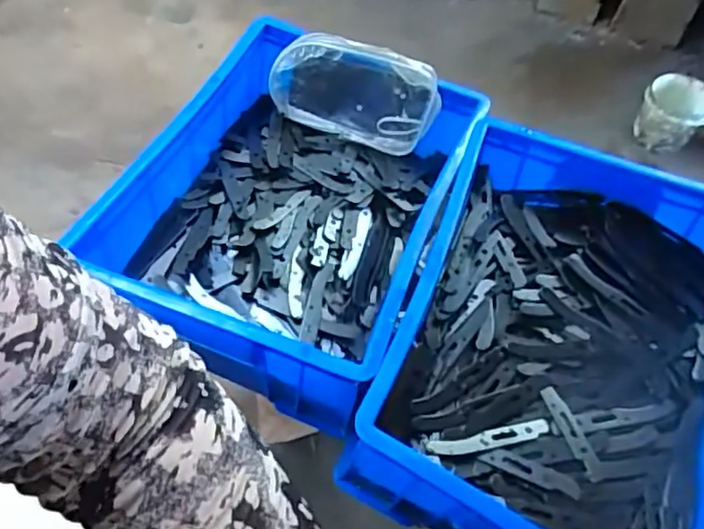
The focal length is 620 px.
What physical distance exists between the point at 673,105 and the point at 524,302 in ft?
4.310

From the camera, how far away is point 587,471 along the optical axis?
1.904ft

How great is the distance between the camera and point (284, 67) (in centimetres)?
71.6

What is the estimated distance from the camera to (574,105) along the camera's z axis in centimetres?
189.1

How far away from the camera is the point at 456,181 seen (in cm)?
64.4

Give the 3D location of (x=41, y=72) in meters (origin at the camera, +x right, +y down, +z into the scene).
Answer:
(-0.950, -0.587, 1.780)

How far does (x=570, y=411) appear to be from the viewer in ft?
2.009

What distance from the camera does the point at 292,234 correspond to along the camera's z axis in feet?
2.190

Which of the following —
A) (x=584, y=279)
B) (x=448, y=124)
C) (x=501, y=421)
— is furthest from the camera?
(x=448, y=124)

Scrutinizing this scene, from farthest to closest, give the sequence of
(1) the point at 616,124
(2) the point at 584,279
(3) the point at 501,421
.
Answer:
(1) the point at 616,124 > (2) the point at 584,279 > (3) the point at 501,421

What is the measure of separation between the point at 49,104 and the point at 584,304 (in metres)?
1.529

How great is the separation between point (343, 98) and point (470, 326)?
0.306m

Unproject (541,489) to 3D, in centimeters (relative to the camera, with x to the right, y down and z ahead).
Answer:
(15.7, 18.6, 56.6)

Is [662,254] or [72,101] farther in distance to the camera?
[72,101]

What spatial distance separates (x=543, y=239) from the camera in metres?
0.694

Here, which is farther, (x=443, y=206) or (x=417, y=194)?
(x=417, y=194)

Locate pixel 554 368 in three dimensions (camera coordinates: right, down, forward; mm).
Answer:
(192, 97, 635)

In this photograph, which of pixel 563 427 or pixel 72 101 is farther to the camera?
pixel 72 101

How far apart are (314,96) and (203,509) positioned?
56.5 cm

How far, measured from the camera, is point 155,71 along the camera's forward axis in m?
1.762

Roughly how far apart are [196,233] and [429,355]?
0.268 m

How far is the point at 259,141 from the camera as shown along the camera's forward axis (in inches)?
28.88

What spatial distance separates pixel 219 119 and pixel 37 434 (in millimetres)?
545
